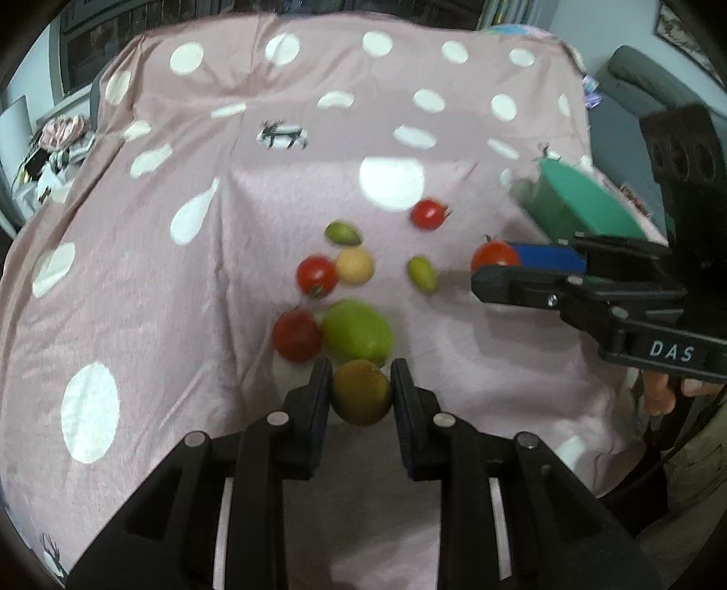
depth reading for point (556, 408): 140 mm
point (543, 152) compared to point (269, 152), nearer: Point (269, 152)
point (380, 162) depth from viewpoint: 251 mm
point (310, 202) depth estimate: 229 mm
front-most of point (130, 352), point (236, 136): Point (130, 352)
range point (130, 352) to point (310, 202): 188 mm
